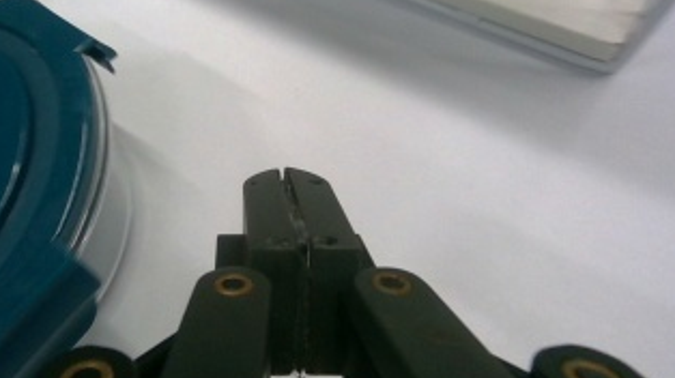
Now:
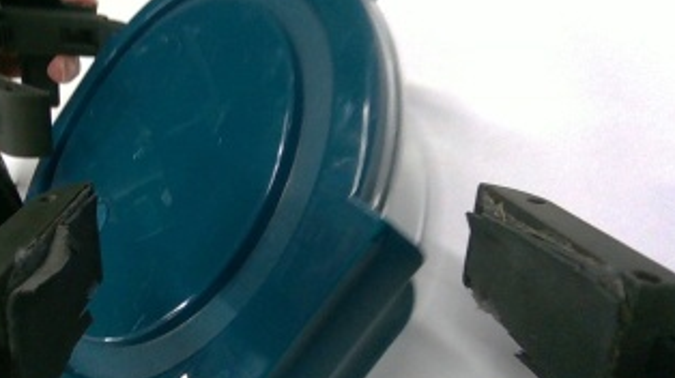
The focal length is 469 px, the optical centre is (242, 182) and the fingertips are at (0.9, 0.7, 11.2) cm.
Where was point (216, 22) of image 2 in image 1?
out of view
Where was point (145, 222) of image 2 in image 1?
out of view
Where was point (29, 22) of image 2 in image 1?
out of view
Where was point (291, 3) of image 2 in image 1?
[36, 65]
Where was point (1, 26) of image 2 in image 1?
out of view
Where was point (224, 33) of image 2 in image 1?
out of view
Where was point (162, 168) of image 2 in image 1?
out of view
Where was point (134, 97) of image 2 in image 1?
out of view
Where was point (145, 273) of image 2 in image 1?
out of view
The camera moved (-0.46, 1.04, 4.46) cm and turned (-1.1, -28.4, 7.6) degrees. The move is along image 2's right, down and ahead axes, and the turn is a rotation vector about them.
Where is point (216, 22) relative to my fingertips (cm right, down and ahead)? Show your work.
Match in image 1: out of view, so can't triangulate
Depth by eye ≈ 14.3 cm
Right of the camera = (x - centre x) × depth / focal length = (216 - 242) × 14.3 / 469 = -0.8 cm
Down from the camera = (y - centre y) × depth / focal length = (22 - 182) × 14.3 / 469 = -4.9 cm
Offset = (right, down, depth) - fingertips = (-0.8, -4.9, 14.3) - (0.9, 0.7, 11.2) = (-1.7, -5.6, 3.1) cm
If I closed now, would that point be between the fingertips? no
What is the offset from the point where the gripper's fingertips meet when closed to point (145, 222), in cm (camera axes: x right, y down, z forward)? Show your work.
Match in image 1: out of view, so can't triangulate
Depth by eye ≈ 13.2 cm
Right of the camera = (x - centre x) × depth / focal length = (145 - 242) × 13.2 / 469 = -2.7 cm
Down from the camera = (y - centre y) × depth / focal length = (222 - 182) × 13.2 / 469 = 1.1 cm
Offset = (right, down, depth) - fingertips = (-2.7, 1.1, 13.2) - (0.9, 0.7, 11.2) = (-3.6, 0.4, 2.0) cm
If I closed now, would that point be between the fingertips? no
